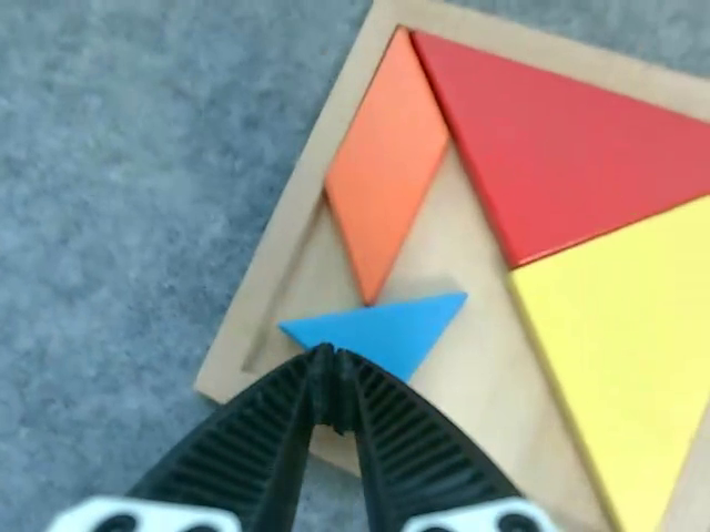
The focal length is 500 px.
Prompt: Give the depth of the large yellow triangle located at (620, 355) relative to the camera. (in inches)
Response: 4.5 inches

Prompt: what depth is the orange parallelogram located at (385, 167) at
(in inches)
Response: 5.1 inches

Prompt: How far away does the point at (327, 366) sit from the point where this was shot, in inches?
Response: 4.5 inches

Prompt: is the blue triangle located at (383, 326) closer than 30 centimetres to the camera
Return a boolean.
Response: True

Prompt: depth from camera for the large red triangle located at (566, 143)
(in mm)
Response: 122 millimetres

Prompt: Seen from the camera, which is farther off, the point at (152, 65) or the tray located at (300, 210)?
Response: The point at (152, 65)

